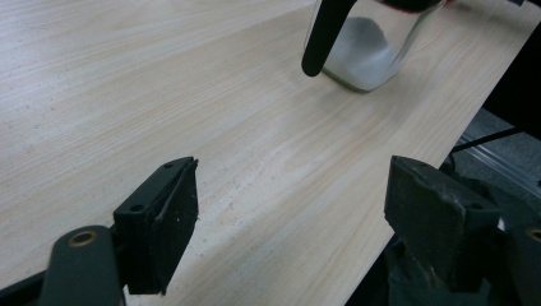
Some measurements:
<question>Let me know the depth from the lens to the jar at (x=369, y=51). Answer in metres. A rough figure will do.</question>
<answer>0.19 m, roughly.</answer>
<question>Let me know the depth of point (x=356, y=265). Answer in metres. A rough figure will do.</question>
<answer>0.14 m, roughly.</answer>
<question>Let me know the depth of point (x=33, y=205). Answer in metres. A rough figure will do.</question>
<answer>0.13 m, roughly.</answer>
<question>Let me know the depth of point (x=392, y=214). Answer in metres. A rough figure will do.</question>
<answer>0.09 m, roughly.</answer>
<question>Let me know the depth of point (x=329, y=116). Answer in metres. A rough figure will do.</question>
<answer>0.20 m, roughly.</answer>
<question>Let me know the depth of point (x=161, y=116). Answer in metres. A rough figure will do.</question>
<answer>0.17 m, roughly.</answer>
